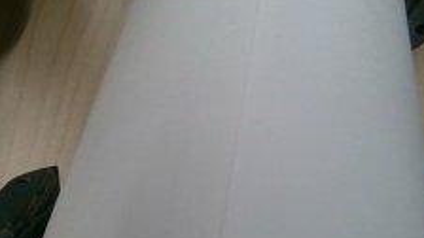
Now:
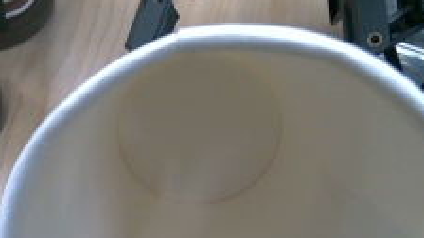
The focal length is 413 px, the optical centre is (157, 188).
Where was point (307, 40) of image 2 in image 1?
moved
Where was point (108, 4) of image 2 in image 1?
out of view
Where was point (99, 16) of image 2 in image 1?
out of view
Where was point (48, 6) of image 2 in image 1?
out of view
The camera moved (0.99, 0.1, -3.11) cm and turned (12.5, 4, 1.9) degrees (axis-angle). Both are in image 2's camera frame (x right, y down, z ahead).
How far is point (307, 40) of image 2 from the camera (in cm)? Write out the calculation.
Match in image 1: it moved, so can't triangulate
Depth: about 5.6 cm
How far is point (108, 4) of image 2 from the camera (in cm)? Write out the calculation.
Match in image 1: out of view, so can't triangulate
Depth: about 31.1 cm
